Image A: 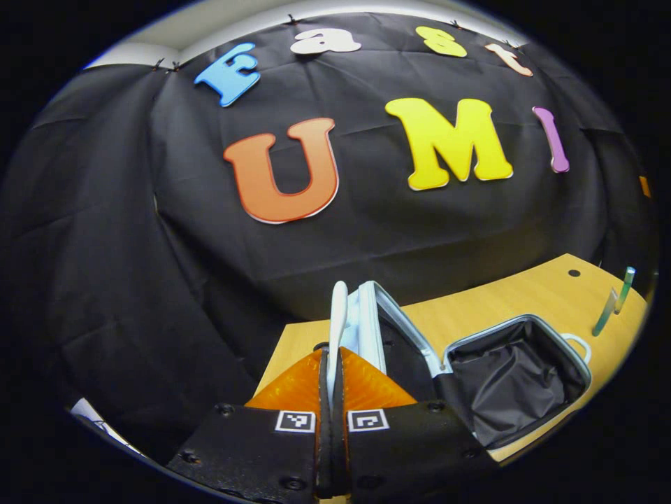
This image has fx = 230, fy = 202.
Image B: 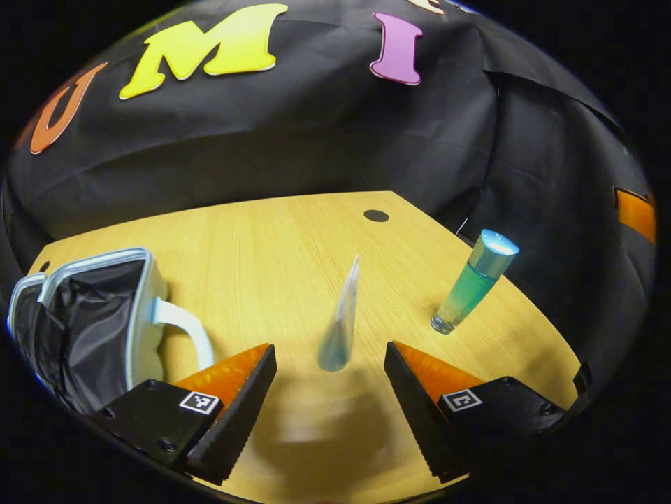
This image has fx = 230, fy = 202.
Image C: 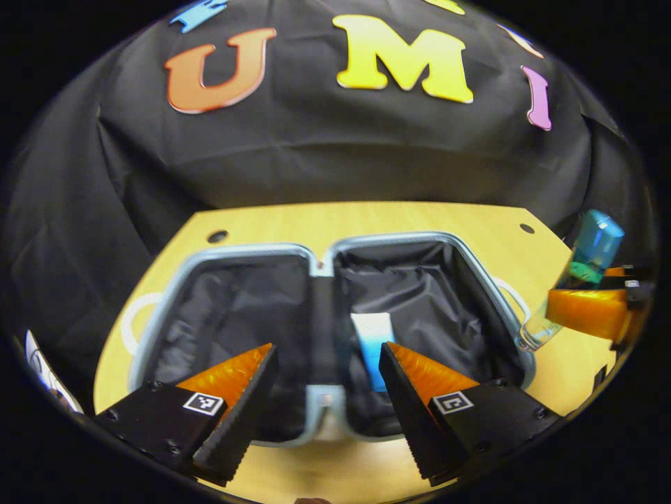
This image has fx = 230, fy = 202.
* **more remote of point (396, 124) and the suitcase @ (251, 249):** Point (396, 124)
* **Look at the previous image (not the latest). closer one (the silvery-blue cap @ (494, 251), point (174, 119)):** The silvery-blue cap @ (494, 251)
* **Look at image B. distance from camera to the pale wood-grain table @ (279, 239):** 35 cm
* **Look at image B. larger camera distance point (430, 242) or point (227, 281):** Point (430, 242)
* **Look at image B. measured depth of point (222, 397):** 7 cm
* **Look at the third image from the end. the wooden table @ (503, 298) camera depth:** 49 cm
